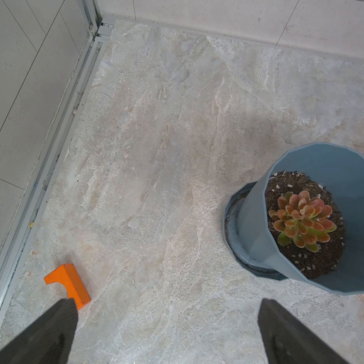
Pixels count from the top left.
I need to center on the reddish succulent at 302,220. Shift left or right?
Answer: Right
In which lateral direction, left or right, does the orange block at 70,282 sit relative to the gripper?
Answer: Left
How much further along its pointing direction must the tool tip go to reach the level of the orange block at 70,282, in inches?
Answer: Approx. 5.0 in
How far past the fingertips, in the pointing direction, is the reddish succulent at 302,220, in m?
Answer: Approx. 0.124 m
